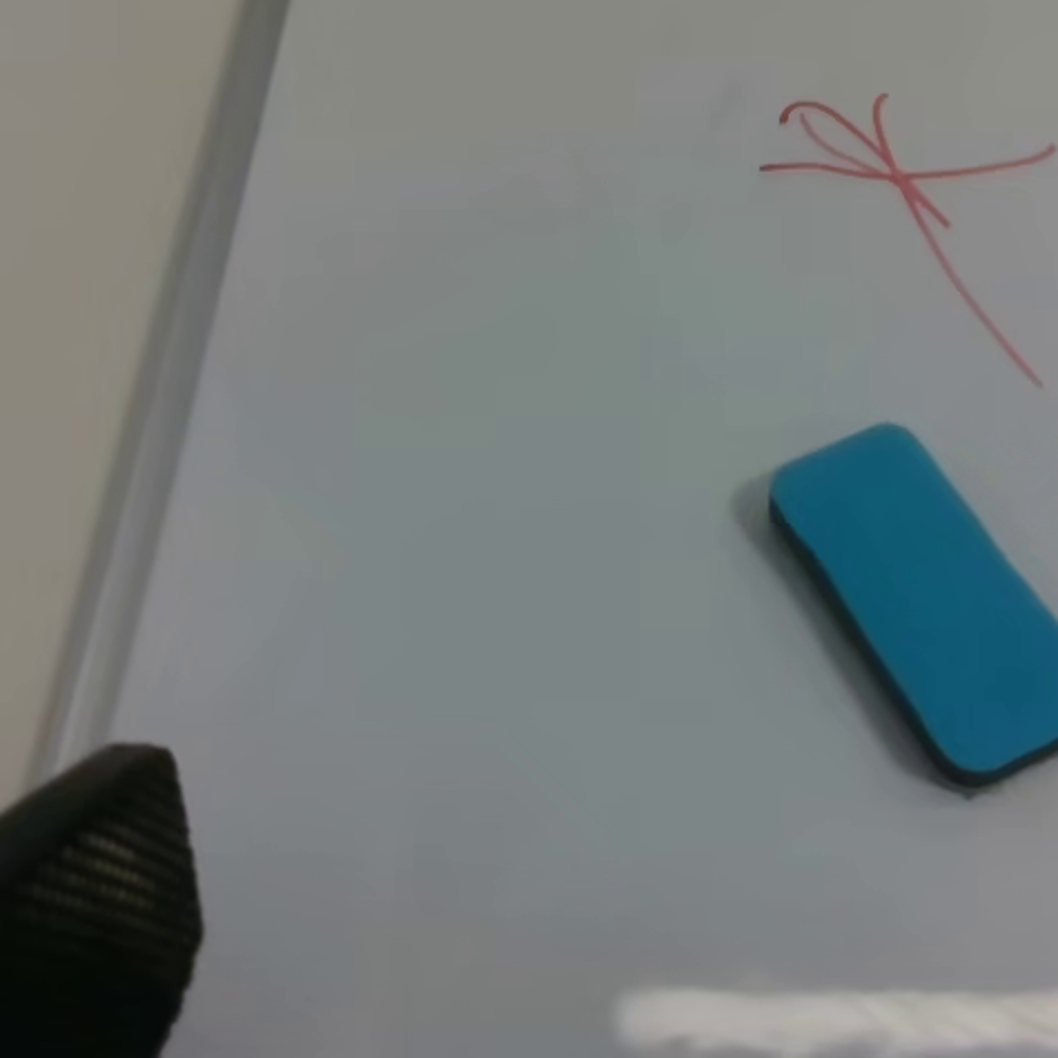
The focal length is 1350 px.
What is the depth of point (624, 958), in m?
0.346
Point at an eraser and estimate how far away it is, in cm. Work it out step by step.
Position in the image: (938, 604)
Edge pixels: (834, 445), (1042, 755)
Size in pixels = √((1042 − 834)² + (755 − 445)²) = 373 px
Actual size ≈ 10.4 cm
Distance from the camera = focal length × actual size ÷ size in pixels = 1350 × 10.4 ÷ 373 = 37.6 cm
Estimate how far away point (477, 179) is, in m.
0.461
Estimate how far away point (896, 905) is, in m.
0.349
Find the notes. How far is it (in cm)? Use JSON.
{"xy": [907, 192], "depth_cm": 44.9}
